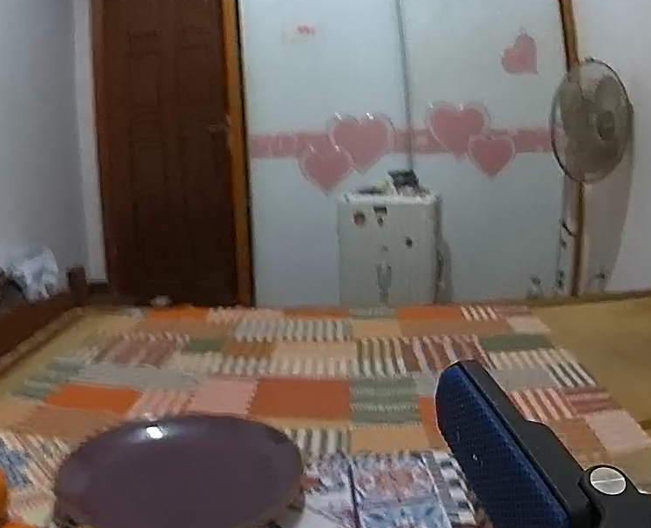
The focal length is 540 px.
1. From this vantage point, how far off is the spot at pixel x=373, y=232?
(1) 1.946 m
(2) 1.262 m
1
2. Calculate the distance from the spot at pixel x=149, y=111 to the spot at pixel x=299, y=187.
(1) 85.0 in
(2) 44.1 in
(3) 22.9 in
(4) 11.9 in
2
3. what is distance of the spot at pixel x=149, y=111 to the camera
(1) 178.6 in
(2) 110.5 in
2
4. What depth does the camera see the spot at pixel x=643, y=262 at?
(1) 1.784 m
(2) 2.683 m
1
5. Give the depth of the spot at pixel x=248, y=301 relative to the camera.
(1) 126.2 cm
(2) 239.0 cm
2
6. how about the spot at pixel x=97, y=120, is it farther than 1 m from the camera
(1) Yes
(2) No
1
